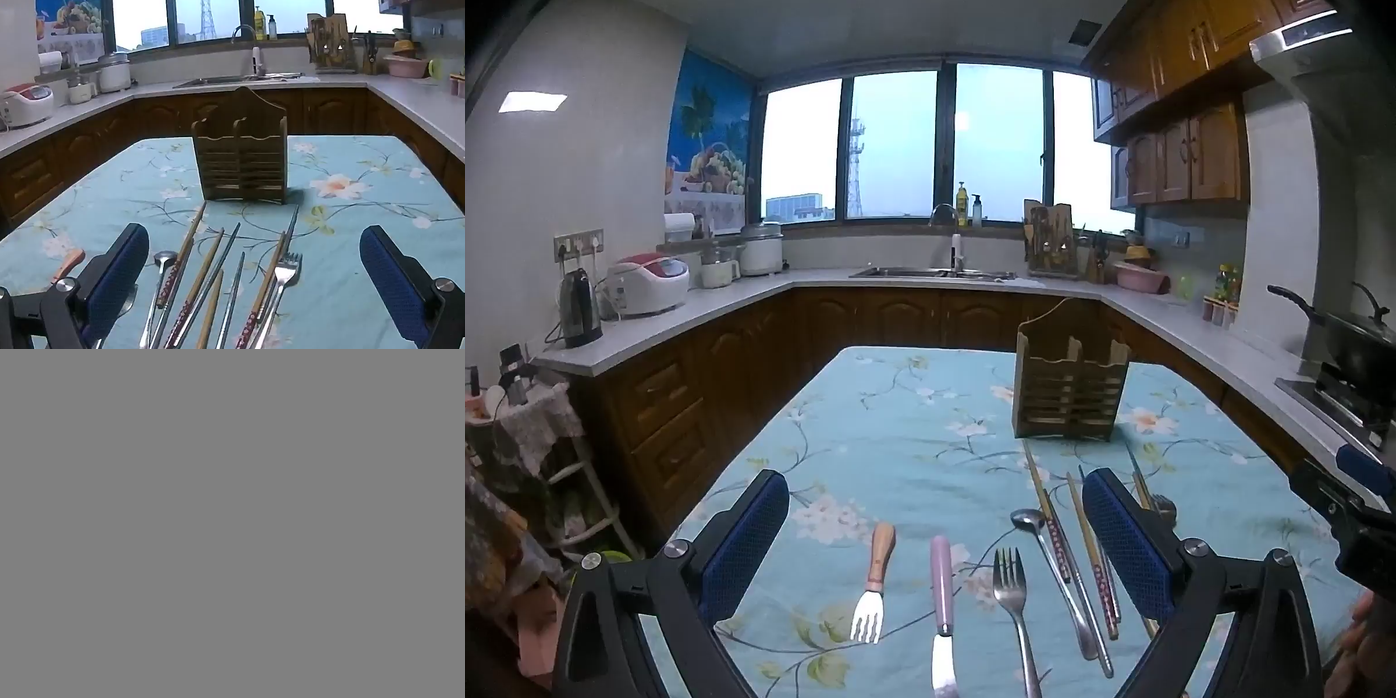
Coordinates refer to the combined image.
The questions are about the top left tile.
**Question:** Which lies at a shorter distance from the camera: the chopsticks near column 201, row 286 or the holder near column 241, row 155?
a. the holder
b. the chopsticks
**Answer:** b

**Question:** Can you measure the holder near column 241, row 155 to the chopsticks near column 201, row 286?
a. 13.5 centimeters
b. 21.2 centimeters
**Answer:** b

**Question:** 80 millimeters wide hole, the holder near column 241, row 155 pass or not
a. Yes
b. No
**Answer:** b

